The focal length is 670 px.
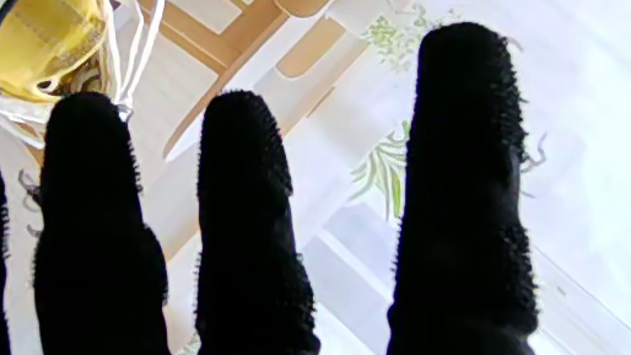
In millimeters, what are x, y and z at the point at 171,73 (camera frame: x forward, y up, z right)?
(521, 83, -116)

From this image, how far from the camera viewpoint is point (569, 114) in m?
0.58

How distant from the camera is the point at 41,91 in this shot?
301 mm

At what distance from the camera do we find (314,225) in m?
0.53

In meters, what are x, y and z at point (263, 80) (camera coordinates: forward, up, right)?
(0.531, 0.078, -0.043)

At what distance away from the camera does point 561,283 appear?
56.8 cm

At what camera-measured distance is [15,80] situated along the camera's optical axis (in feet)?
0.95

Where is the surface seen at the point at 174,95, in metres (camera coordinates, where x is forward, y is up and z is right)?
(0.520, 0.065, -0.113)

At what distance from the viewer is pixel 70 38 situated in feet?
0.90

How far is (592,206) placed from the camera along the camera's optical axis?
1.894ft

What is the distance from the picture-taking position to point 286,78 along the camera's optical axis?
0.54 m

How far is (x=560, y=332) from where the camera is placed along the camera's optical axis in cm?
56.5
